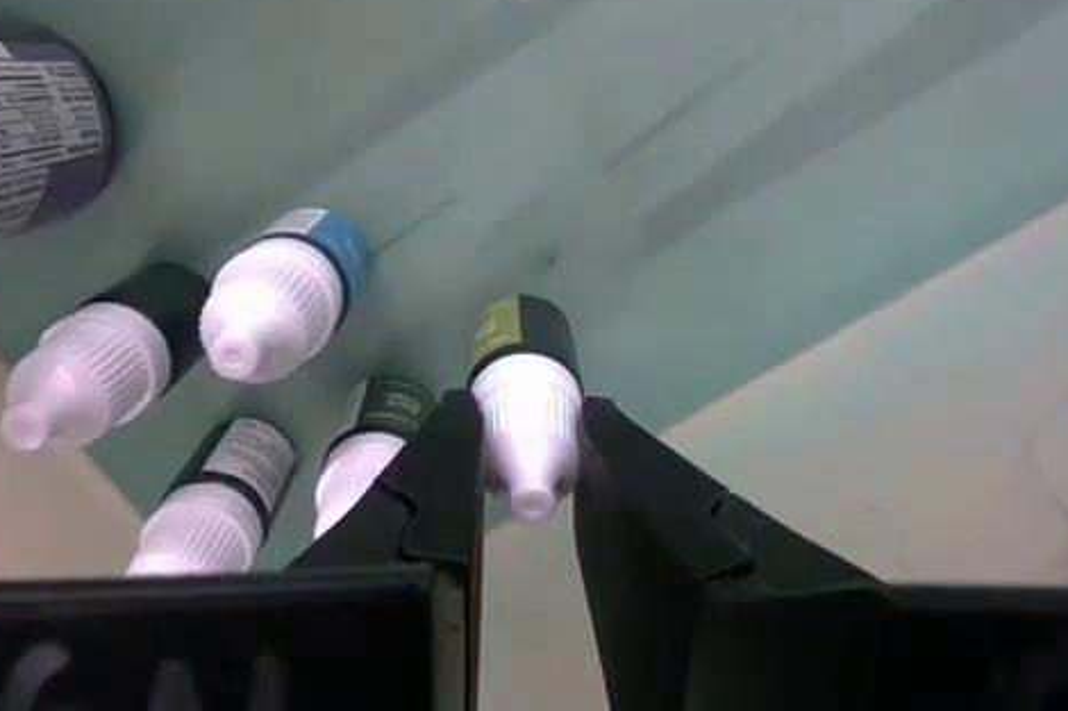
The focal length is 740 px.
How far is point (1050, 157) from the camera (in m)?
0.129
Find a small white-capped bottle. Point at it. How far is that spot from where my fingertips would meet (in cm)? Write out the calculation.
Where the fingertips would meet: at (548, 438), depth ~ 11.0 cm
Small white-capped bottle: at (289, 287), depth ~ 9.8 cm
Forward = object depth - fingertip depth = 9.8 - 11.0 = -1.2 cm
Right of the fingertips ~ -3.5 cm
Down from the fingertips ~ -2.2 cm
Straight-line distance = sqrt(forward**2 + right**2 + down**2) = sqrt((-1.2)**2 + (-3.5)**2 + (-2.2)**2) = 4.3 cm
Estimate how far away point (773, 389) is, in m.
0.143
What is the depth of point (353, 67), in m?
0.125
